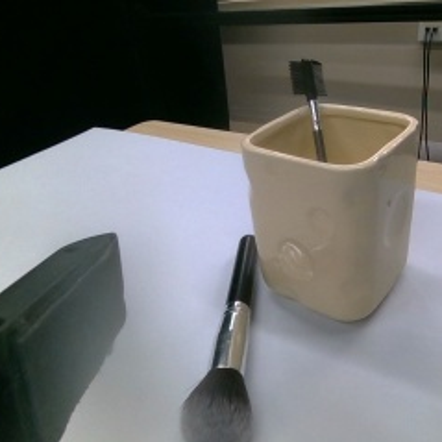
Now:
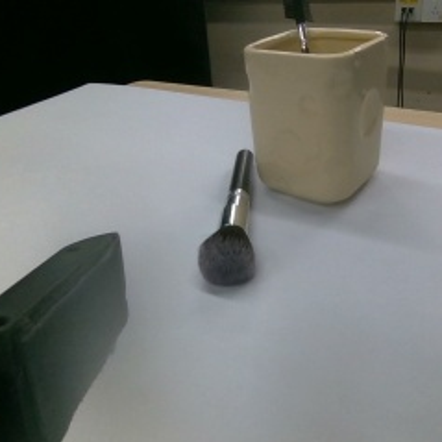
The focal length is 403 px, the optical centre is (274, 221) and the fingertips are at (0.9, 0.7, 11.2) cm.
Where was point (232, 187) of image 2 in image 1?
[230, 296]
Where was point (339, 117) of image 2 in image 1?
[358, 234]
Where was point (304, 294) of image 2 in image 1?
out of view
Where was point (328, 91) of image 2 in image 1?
[344, 206]
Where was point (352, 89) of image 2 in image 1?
[374, 202]
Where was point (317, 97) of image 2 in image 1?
[331, 210]
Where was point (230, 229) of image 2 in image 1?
[222, 379]
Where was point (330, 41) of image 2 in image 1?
[348, 122]
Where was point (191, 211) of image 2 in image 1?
[186, 320]
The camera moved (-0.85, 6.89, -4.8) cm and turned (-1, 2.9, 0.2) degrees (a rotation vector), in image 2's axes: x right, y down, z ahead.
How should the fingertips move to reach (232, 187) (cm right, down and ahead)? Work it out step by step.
Same point in image 1: (230, 296)
Lens distortion: small
Without the rotation = (230, 296) rotated by (1, -2.9, -0.2) degrees = (210, 289)
Disparity in y = 289 − 187 = 102 px
Pixels from centre = 289 − 221 = 68 px
Depth = (focal length × move down − pixels from centre × move ahead) / disparity = (403 × 6.89 − 68 × (-4.8)) / 102 = (2776.67 − (-326.4)) / 102 = 3103.07 / 102 = 30.4 cm
Right of the camera = (x − centre x) × depth / focal length = (232 − 274) × 30.4 / 403 = -3.2 cm
Down from the camera = (y − centre y) × depth / focal length = (187 − 221) × 30.4 / 403 = -2.6 cm
Offset = (right, down, depth) − fingertips = (-3.2, -2.6, 30.4) − (0.9, 0.7, 11.2) = (-4.1, -3.3, 19.2) cm
Between the fingers? no
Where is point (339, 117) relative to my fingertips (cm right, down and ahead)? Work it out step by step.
Same point in image 1: (358, 234)
Lens distortion: small
Without the rotation = (358, 234) rotated by (1, -2.9, -0.2) degrees = (337, 227)
Disparity in y = 227 − 117 = 110 px
Pixels from centre = 227 − 221 = 6 px
Depth = (focal length × move down − pixels from centre × move ahead) / disparity = (403 × 6.89 − 6 × (-4.8)) / 110 = (2776.67 − (-28.8)) / 110 = 2805.47 / 110 = 25.5 cm
Right of the camera = (x − centre x) × depth / focal length = (339 − 274) × 25.5 / 403 = 4.1 cm
Down from the camera = (y − centre y) × depth / focal length = (117 − 221) × 25.5 / 403 = -6.6 cm
Offset = (right, down, depth) − fingertips = (4.1, -6.6, 25.5) − (0.9, 0.7, 11.2) = (3.2, -7.3, 14.3) cm
Between the fingers? no
